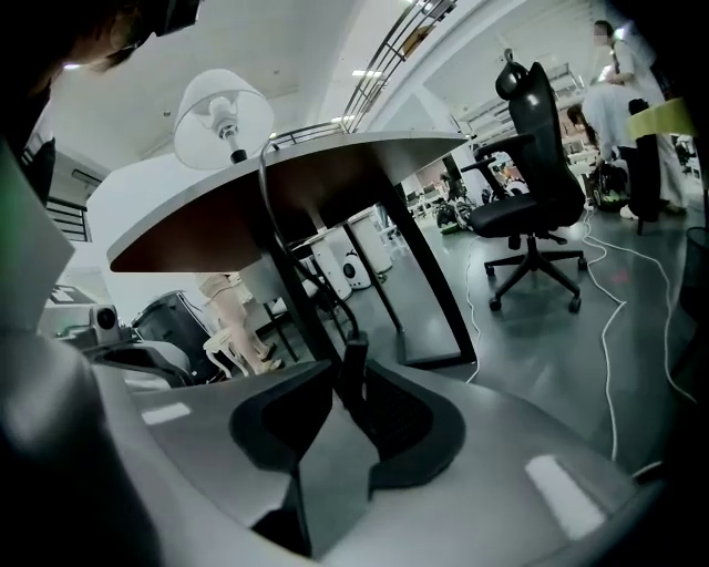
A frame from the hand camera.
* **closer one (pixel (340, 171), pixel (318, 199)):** Pixel (340, 171)
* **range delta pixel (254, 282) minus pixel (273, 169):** 758 mm
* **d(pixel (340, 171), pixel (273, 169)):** 124 mm
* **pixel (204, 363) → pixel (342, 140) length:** 2815 mm
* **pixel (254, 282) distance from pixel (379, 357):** 822 mm
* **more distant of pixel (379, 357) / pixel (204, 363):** Pixel (204, 363)
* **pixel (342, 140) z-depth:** 163 mm
